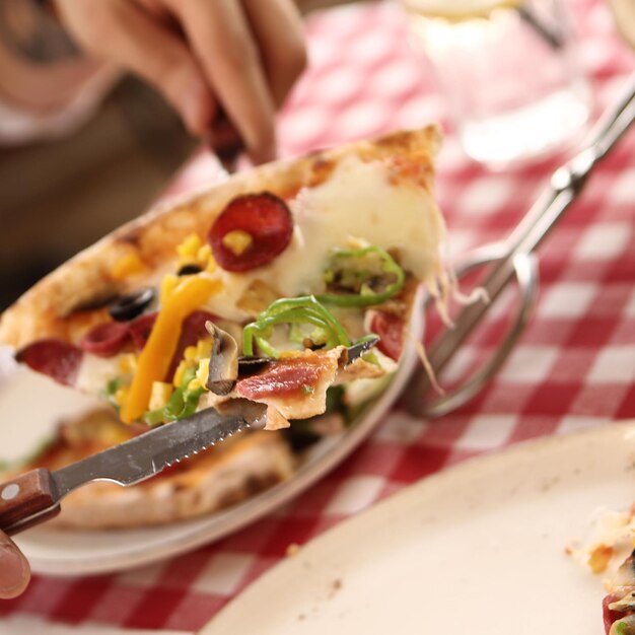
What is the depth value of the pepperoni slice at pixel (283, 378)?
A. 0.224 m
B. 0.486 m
B
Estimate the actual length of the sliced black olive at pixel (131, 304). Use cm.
2.0 cm.
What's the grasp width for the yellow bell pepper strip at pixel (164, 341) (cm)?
1.1 cm.
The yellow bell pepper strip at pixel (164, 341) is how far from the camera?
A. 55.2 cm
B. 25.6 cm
A
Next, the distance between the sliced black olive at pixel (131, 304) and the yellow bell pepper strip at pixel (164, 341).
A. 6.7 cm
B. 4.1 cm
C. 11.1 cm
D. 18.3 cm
B
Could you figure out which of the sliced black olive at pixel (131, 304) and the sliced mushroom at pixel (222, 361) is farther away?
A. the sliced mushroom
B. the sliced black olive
B
